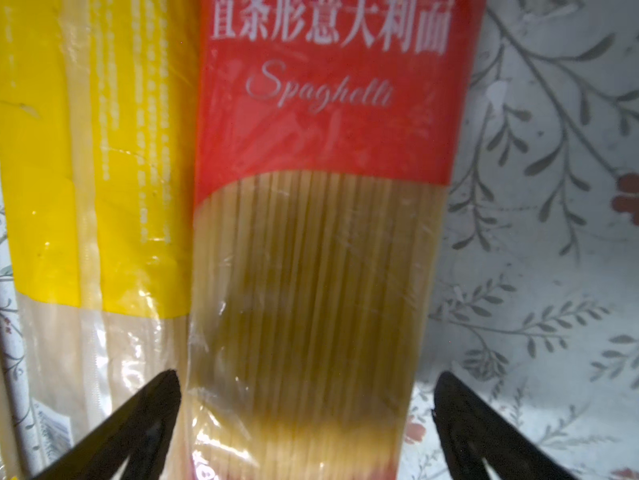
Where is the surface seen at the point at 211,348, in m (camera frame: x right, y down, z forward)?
(-0.037, 0.034, 0.089)

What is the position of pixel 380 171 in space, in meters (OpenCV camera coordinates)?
(0.016, -0.018, 0.074)

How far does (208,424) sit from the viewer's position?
9.4cm

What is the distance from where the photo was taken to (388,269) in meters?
0.081

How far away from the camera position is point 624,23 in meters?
0.085

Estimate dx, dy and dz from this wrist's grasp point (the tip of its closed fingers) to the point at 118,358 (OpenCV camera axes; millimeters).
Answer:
(-70, -7, 2)

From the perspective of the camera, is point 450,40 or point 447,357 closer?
point 450,40

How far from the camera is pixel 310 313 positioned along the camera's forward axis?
8.4 centimetres

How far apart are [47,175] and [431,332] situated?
0.151 metres

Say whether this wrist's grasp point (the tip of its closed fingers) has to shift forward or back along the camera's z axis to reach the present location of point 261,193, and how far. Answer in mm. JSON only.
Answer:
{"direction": "back", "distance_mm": 18}

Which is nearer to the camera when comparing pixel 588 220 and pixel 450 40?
pixel 450 40

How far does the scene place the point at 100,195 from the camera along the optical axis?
0.086 m

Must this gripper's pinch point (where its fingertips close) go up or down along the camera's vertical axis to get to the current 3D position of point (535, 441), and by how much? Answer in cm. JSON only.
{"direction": "down", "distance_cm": 2.7}

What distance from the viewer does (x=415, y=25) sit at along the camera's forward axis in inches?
2.62

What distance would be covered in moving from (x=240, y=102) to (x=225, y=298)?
5.6 cm

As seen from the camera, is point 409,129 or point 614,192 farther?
point 614,192

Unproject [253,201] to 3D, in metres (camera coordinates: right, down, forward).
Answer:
(-0.020, -0.011, 0.079)

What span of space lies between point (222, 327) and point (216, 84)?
0.230 ft

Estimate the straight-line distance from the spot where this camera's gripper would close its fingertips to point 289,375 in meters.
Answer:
0.011

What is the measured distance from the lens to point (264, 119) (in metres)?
0.073

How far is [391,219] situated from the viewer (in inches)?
3.06

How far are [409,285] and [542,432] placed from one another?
0.090 metres

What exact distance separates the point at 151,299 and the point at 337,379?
0.070m

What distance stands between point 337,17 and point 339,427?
0.371 feet

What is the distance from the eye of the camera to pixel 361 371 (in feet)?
0.284
